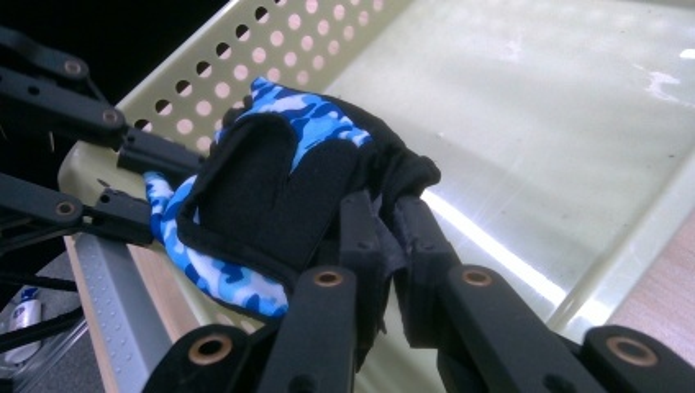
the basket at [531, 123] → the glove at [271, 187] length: 14.3 centimetres.
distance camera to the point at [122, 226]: 13.4 centimetres.
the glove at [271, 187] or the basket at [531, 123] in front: The glove.
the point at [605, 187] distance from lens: 15.2 centimetres.
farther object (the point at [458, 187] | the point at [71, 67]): The point at [458, 187].
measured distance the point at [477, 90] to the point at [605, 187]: 8.4 centimetres.
